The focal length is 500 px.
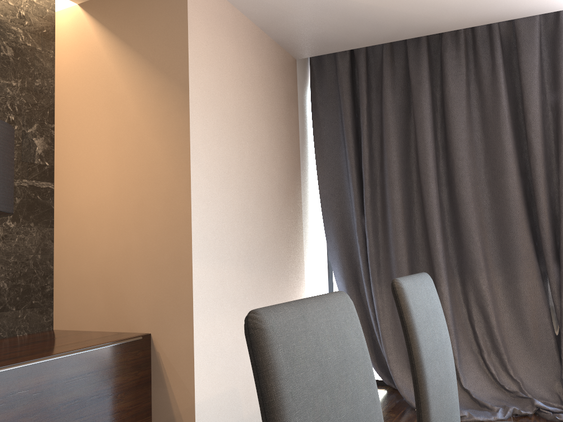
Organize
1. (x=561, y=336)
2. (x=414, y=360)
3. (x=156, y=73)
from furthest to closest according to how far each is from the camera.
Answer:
(x=561, y=336), (x=156, y=73), (x=414, y=360)

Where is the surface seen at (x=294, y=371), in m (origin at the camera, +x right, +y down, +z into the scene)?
(0.02, 0.24, 0.74)

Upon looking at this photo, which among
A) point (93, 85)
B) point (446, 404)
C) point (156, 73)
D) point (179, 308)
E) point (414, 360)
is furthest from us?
point (93, 85)

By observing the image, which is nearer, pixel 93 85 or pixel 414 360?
pixel 414 360

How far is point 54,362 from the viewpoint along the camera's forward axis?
207 centimetres

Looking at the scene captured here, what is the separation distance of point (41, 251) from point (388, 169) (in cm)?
224

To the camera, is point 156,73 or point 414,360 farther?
point 156,73

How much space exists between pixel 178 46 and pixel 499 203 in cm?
229

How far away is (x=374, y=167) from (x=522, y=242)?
46.3 inches

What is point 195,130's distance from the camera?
250cm

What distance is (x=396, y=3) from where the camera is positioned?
2883 millimetres

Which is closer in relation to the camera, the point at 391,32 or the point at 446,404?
the point at 446,404

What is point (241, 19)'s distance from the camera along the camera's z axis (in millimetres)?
3002

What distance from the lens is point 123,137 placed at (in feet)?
8.80

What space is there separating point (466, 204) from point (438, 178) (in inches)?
11.5

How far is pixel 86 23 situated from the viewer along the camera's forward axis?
9.44 ft

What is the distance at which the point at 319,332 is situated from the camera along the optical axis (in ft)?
2.77

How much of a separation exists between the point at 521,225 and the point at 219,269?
2.05 meters

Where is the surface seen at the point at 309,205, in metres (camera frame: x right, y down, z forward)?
(0.21, -0.04, 3.76)

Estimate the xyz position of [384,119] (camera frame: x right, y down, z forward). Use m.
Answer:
(0.76, -0.68, 3.60)

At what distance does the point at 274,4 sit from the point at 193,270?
5.29 ft

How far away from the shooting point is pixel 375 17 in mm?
3053

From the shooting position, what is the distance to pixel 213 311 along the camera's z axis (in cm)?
253
